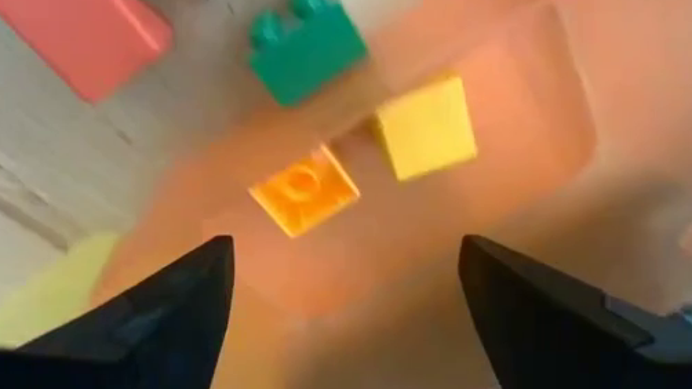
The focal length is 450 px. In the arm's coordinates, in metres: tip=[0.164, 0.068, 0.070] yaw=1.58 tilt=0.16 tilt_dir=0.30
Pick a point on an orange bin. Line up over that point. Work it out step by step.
Orange bin: pixel (534, 152)
Where the gripper would land: (332, 128)
Error right in the image ~ 0.091 m
Error up in the image ~ -0.015 m
Image right, in the arm's axes = (cos(yaw), sin(yaw)) = (cos(1.58), sin(1.58)) = (-0.009, 1.000)
Image up, in the arm's axes = (-sin(yaw), cos(yaw)) = (-1.000, -0.009)
Move = error right * image right + error up * image up = 0.091 * (-0.009, 1.000) + (-0.015) * (-1.000, -0.009) = (0.014, 0.091) m
New position = tip + move = (0.164, 0.068) + (0.014, 0.091) = (0.178, 0.159) m
Distance to move = sqrt(0.014**2 + 0.091**2) = 0.092 m
Lined up to begin with (within 0.02 m)? 0.092 >= 0.02, so no
